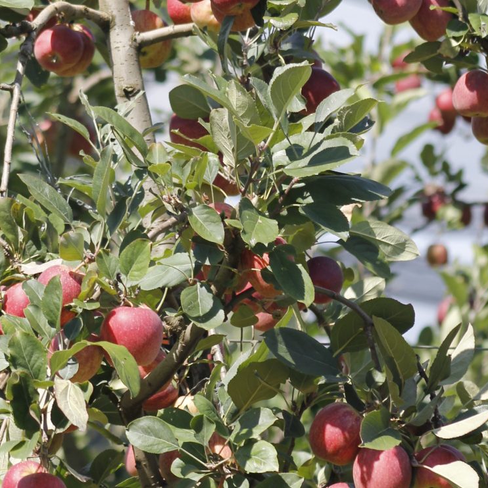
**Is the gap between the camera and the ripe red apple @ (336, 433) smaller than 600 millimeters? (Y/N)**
N

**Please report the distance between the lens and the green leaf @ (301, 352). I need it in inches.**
57.0 inches

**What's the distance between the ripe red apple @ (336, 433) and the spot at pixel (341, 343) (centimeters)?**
11.7 centimeters

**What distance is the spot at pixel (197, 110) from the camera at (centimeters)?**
158.1 centimeters

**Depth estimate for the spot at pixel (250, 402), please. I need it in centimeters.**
148.6 centimeters

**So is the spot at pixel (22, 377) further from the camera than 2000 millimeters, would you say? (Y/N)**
N

